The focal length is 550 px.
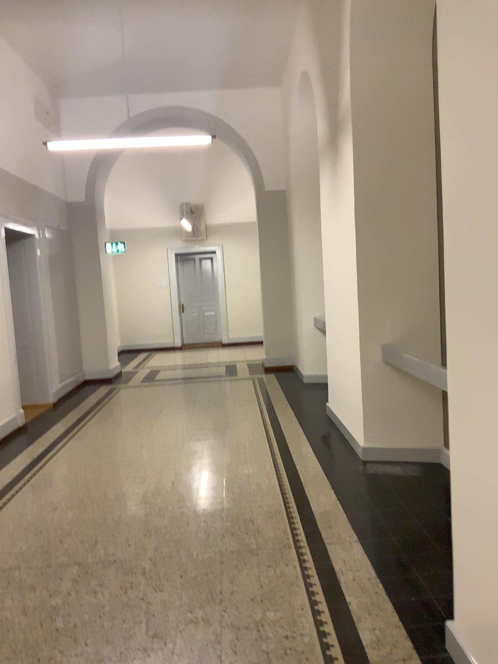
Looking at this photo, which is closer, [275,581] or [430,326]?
[275,581]

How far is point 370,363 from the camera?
14.9ft

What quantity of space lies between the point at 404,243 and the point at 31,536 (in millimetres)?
3385

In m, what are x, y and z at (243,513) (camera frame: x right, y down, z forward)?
(-0.03, 1.24, 3.62)

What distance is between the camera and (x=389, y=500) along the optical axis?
3.65 m

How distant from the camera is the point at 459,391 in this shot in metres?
2.05

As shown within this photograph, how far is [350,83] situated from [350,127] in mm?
345

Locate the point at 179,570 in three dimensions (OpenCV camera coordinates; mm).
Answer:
(-369, 1316, 2953)

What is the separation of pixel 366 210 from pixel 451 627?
3142 mm

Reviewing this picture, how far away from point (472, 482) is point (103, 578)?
78.2 inches

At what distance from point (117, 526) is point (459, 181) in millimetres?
2887

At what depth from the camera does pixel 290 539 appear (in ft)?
10.6

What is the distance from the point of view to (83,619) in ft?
8.30

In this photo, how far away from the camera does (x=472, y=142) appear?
180 centimetres

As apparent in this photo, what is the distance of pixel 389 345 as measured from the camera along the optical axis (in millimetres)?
4492

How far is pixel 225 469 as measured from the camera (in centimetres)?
438

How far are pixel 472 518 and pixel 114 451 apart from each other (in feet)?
11.3

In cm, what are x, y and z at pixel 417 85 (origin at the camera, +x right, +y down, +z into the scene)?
(129, -181, 418)

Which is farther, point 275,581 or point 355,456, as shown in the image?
point 355,456

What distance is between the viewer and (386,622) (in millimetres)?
2383
